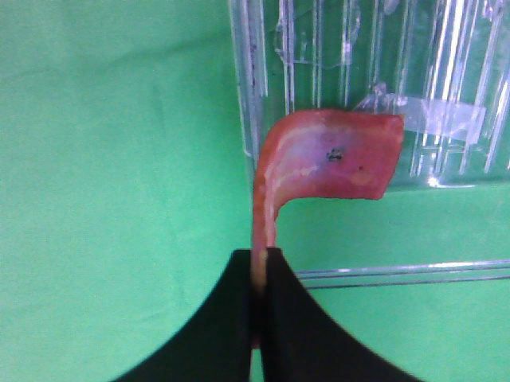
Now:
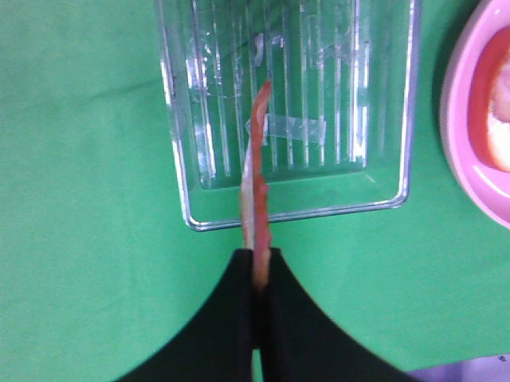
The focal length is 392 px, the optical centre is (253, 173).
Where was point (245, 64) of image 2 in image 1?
[365, 11]
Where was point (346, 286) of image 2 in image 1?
[455, 316]
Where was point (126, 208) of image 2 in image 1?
[169, 214]
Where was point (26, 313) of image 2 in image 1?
[52, 318]
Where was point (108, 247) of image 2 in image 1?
[147, 258]
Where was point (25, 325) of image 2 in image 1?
[52, 329]
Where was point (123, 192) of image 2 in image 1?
[165, 195]
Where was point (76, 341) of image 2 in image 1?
[113, 347]
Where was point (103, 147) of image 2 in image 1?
[135, 135]
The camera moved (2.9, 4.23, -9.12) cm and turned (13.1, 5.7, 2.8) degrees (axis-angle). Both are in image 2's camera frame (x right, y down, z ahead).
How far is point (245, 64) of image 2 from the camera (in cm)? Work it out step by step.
Match in image 1: (365, 11)
Lens distortion: small
With the camera's turn undone = (365, 11) rotated by (-13.1, -5.7, -2.8) degrees = (313, 107)
Parallax in x = 313 − 245 = 68 px
Pixels from centre = 313 − 253 = 60 px
Depth = (focal length × move right − pixels from centre × move ahead) ÷ parallax = (392 × 2.9 − 60 × (-9.12)) ÷ 68 = (1136.8 − (-547.2)) ÷ 68 = 1684 ÷ 68 = 24.8 cm
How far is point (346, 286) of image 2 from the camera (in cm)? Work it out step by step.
Match in image 1: (455, 316)
Lens distortion: small
With the camera's turn undone = (455, 316) rotated by (-13.1, -5.7, -2.8) degrees = (437, 408)
Parallax in y = 408 − 286 = 122 px
Pixels from centre = 408 − 173 = 235 px
Depth = (focal length × move down − pixels from centre × move ahead) ÷ parallax = (392 × 4.23 − 235 × (-9.12)) ÷ 122 = (1658.16 − (-2143.2)) ÷ 122 = 3801.36 ÷ 122 = 31.2 cm
